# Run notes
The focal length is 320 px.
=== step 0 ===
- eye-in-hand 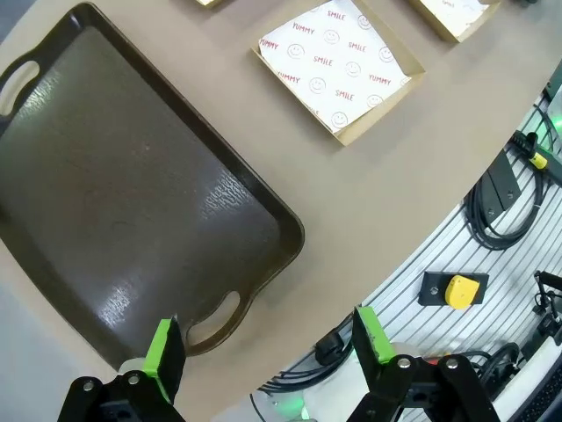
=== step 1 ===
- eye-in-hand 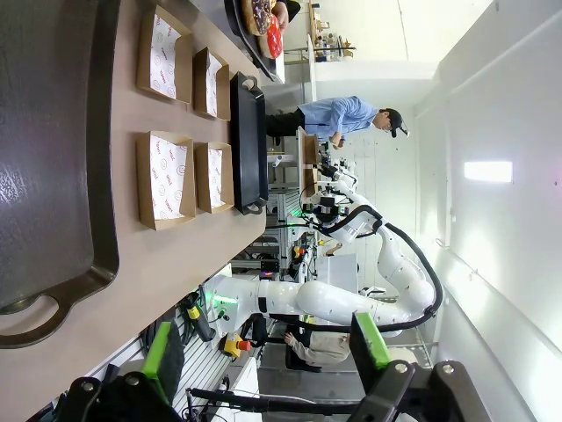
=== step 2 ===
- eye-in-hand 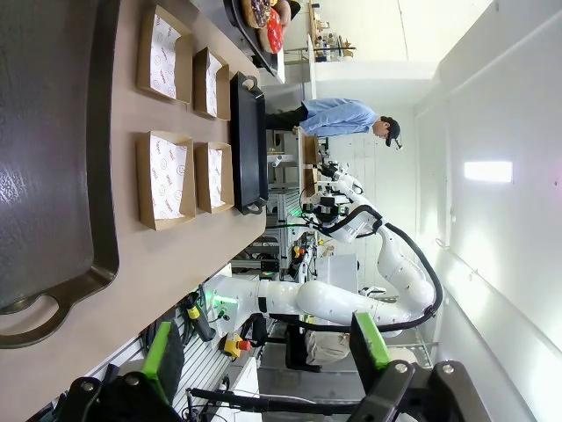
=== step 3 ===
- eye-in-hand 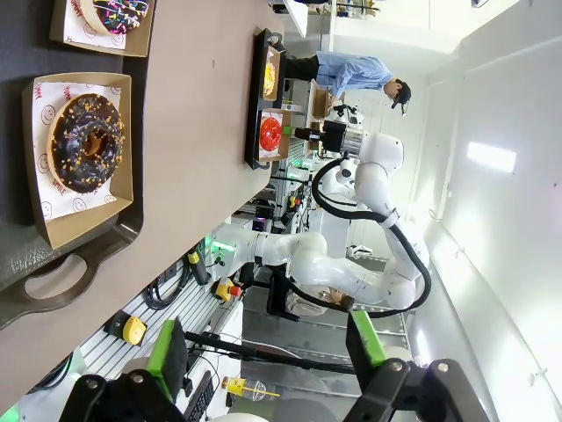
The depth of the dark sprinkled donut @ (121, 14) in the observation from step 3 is 0.235 metres.
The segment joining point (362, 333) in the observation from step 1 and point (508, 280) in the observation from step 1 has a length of 2.920 metres.
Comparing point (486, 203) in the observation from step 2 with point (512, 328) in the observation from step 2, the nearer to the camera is point (512, 328) in the observation from step 2.
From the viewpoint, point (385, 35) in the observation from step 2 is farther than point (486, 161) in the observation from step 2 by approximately 1.194 metres.
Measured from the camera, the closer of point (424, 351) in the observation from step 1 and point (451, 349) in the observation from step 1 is point (451, 349) in the observation from step 1.
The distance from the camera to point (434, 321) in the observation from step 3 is 3.417 metres.
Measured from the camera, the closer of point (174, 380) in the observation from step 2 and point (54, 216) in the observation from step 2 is point (174, 380) in the observation from step 2.
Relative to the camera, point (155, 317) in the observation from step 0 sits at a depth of 0.342 metres.
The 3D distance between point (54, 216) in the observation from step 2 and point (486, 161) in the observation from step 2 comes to 3.381 metres.
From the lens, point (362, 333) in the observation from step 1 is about 0.114 metres away.
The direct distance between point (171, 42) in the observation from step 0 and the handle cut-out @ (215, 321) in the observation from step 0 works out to 0.317 metres.
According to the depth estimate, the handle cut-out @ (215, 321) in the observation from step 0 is 0.343 metres from the camera.
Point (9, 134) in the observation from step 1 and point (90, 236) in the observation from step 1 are 0.160 metres apart.
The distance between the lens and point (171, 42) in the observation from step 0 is 0.304 metres.
